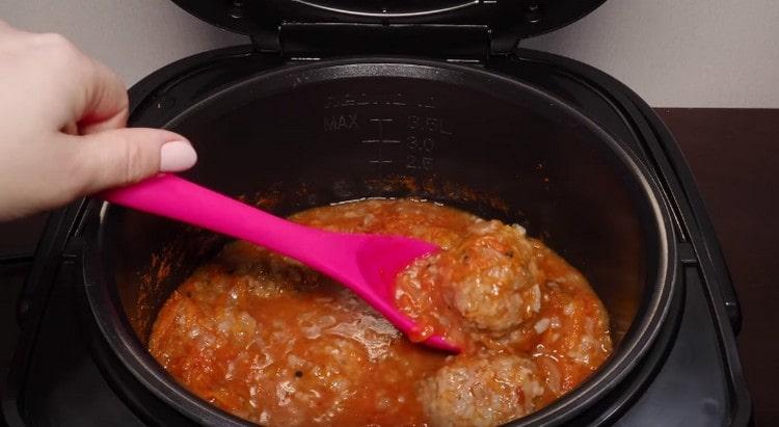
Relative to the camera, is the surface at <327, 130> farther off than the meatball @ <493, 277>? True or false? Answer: true
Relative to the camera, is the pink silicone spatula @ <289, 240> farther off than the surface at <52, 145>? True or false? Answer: true
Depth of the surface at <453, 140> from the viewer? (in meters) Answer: Approximately 0.592 m.
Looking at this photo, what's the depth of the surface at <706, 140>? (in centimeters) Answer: 67.9 cm or so.
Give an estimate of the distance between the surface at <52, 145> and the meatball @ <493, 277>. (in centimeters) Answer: Estimated: 18.6 cm.
